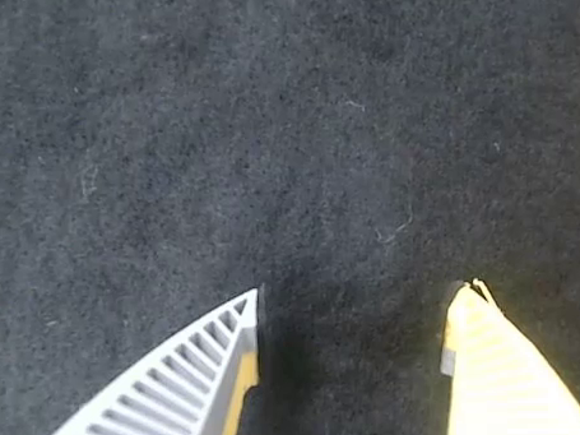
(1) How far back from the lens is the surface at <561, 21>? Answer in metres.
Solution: 0.134
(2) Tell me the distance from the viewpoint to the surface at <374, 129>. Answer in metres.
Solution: 0.133
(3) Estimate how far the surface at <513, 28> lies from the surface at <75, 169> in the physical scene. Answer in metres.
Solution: 0.106
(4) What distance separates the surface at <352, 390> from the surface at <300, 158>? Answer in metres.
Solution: 0.054
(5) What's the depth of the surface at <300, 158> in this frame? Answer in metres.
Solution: 0.133
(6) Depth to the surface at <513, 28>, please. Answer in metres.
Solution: 0.134
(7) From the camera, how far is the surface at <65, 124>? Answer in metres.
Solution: 0.135
